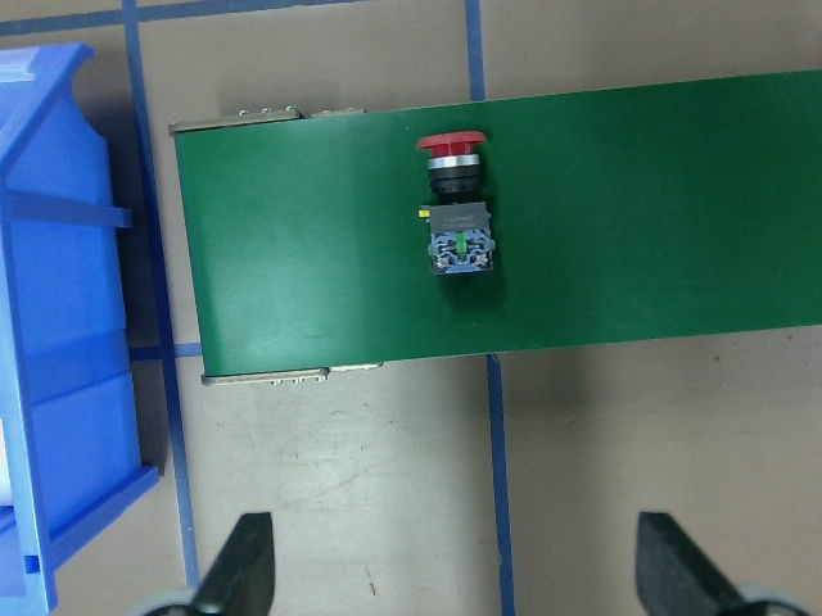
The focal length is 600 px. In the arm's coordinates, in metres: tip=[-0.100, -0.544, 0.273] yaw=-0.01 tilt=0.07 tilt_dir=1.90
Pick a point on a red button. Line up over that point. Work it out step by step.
Red button: pixel (456, 212)
Spot straight below the gripper: (444, 372)
Gap right in the image: about 0.008 m
Gap up in the image: about 0.105 m
Image right, in the arm's axes = (cos(yaw), sin(yaw)) = (cos(-0.01), sin(-0.01)) = (1.000, -0.010)
Image up, in the arm's axes = (-sin(yaw), cos(yaw)) = (0.010, 1.000)
Move = gap right * image right + gap up * image up = 0.008 * (1.000, -0.010) + 0.105 * (0.010, 1.000) = (0.009, 0.105) m
Goal = tip + move = (-0.100, -0.544) + (0.009, 0.105) = (-0.091, -0.439) m
Distance to move = sqrt(0.009^2 + 0.105^2) = 0.105 m
Lined up before the move (within 0.02 m)? 0.105 >= 0.02, so no
